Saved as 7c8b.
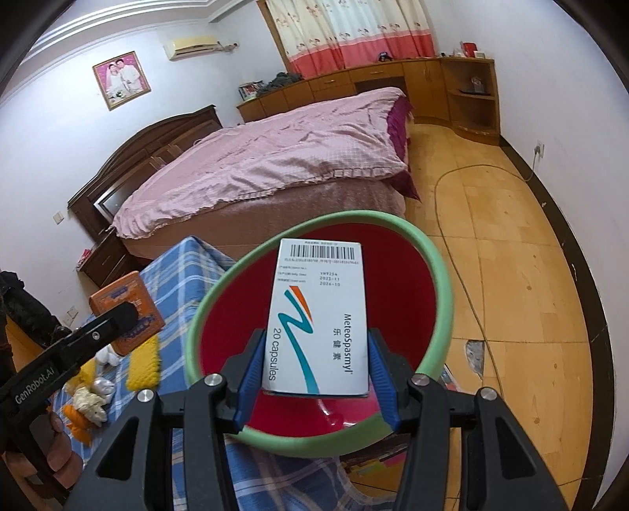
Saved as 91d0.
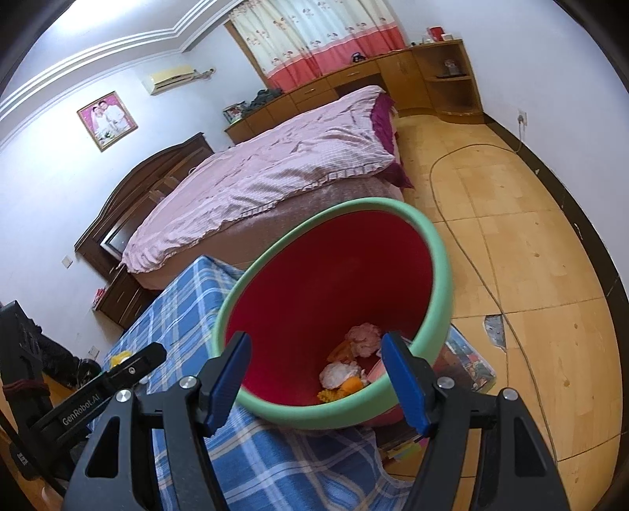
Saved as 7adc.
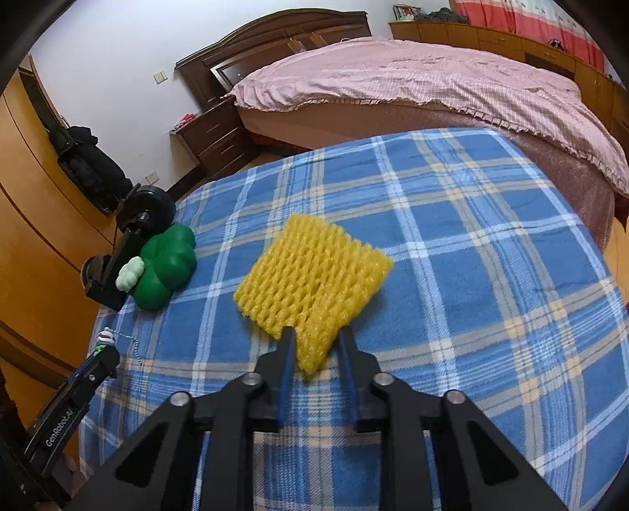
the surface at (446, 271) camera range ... 13.1 centimetres
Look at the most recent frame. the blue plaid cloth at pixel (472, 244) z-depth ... 13.4 centimetres
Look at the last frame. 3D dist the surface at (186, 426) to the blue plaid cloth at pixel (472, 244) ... 17.5 centimetres
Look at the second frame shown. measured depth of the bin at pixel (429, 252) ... 18.4 centimetres
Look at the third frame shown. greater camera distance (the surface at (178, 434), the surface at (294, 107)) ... the surface at (294, 107)
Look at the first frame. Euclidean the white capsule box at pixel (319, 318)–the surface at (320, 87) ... 309.3 centimetres
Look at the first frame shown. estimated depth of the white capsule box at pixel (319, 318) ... 11.6 centimetres
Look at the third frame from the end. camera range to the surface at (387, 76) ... 189.3 centimetres
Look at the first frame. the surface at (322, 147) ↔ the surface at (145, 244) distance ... 129.4 centimetres
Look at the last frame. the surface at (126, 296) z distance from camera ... 22.6 centimetres
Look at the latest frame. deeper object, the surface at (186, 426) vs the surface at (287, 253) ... the surface at (287, 253)
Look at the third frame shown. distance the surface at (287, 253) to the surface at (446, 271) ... 9.8 centimetres
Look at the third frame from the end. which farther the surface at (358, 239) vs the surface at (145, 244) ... the surface at (145, 244)
